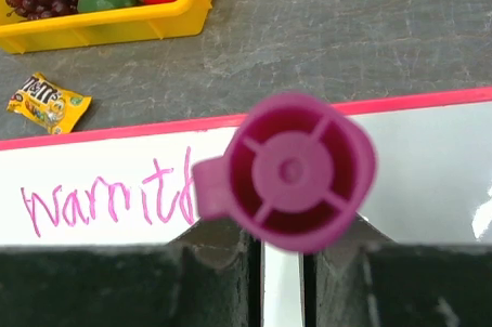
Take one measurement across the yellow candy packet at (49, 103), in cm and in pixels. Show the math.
Actual size ≈ 5.2 cm
Endpoints: (39, 123), (58, 86)
Apparent size = √((58 − 39)² + (123 − 86)²) = 42 px
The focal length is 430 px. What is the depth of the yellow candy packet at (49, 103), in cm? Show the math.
Distance = focal length × actual size ÷ apparent size = 430 × 5.2 ÷ 42 = 53.2 cm
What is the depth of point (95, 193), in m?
0.237
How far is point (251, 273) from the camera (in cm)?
7.4
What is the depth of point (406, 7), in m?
0.459
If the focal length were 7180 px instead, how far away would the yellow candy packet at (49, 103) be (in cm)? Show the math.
Distance = focal length × actual size ÷ apparent size = 7180 × 5.2 ÷ 42 = 889.0 cm
